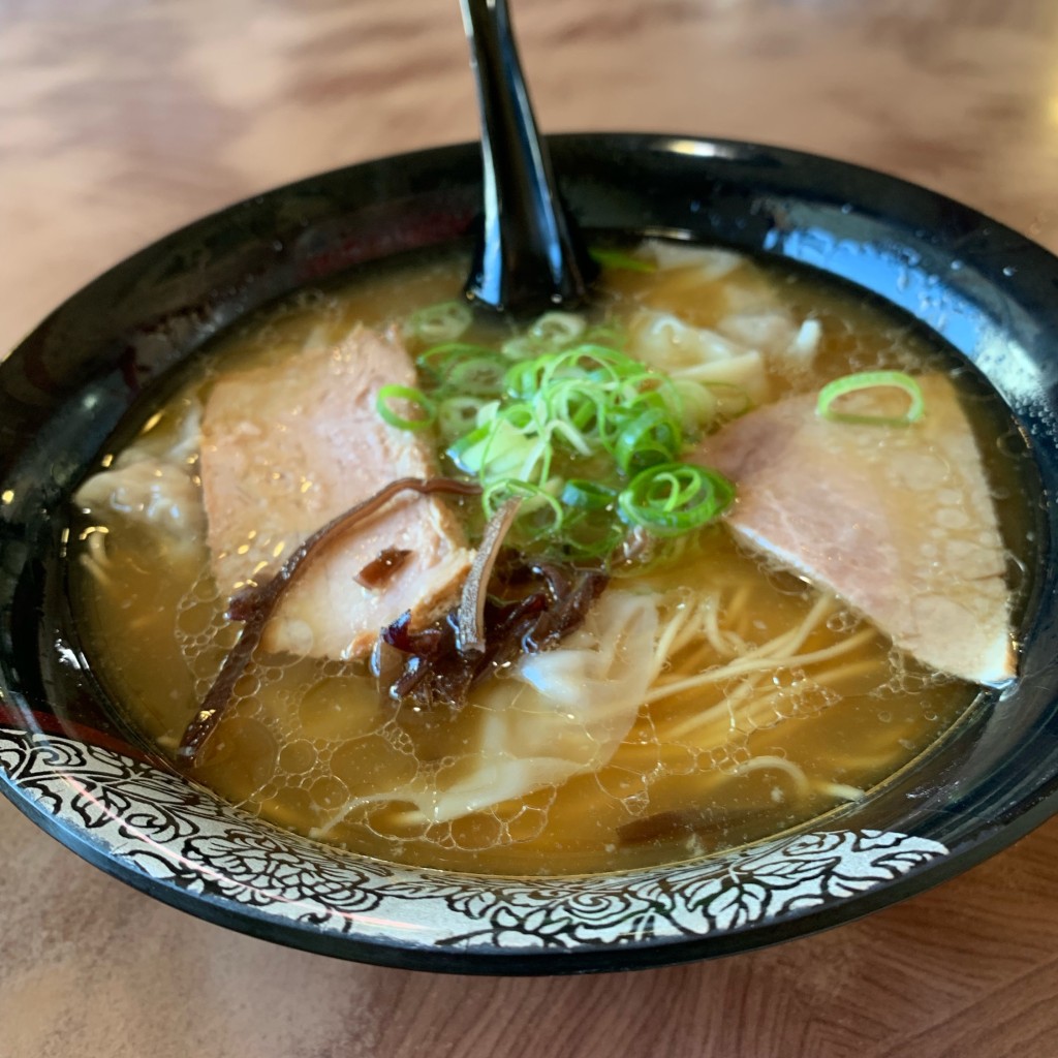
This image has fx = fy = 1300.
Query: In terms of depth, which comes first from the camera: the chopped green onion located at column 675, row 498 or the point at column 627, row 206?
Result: The chopped green onion located at column 675, row 498
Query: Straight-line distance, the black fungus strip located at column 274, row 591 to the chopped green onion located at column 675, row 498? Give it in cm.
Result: 7.2 centimeters
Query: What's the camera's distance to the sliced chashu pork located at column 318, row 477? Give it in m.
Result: 0.251 meters
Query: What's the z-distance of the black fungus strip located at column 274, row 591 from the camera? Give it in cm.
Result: 22.6 centimeters
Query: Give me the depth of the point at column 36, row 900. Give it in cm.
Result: 20.1 centimeters
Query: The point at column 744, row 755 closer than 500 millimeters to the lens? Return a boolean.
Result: True
